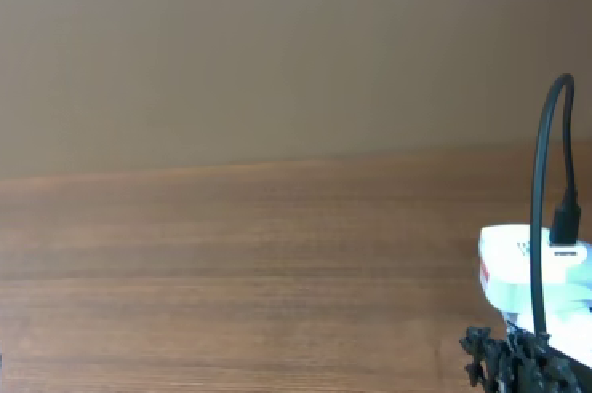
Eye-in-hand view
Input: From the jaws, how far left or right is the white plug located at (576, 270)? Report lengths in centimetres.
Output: right by 19.6
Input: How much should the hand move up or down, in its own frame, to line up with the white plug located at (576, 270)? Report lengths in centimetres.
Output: down by 11.5
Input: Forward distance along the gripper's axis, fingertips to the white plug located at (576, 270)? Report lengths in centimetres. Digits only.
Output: 18.6
